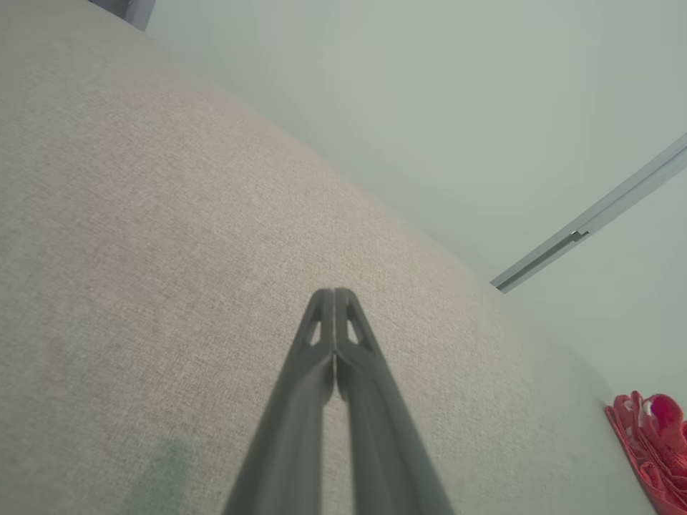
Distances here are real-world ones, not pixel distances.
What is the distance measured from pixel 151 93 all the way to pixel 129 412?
26.3 cm

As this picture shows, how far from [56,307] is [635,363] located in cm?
127.3

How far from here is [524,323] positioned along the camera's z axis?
1.600 feet

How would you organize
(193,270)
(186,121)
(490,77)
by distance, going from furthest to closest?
(490,77)
(186,121)
(193,270)

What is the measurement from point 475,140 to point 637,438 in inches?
20.74

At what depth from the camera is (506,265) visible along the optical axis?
33.64 inches

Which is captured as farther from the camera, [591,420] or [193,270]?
[591,420]

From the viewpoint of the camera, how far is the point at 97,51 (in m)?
0.285

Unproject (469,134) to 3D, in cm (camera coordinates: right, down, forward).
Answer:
(23.9, -23.5, 67.5)

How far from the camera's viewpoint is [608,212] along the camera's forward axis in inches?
29.60

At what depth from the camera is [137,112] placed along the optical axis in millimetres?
262

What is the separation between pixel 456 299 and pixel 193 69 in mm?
382

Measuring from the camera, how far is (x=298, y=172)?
362 millimetres

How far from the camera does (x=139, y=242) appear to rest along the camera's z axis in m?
0.192

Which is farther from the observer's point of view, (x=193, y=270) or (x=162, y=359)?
(x=193, y=270)

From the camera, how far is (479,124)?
66.2 centimetres

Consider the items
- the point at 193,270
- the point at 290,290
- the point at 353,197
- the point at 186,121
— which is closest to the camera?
the point at 193,270

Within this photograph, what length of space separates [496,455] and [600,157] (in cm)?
66.1

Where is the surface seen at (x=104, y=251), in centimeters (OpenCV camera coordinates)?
(-12.2, -0.3, 17.6)

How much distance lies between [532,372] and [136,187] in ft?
1.371

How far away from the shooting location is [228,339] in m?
0.190

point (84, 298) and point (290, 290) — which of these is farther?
point (290, 290)

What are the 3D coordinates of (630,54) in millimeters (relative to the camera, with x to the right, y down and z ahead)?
(477, -338, 566)
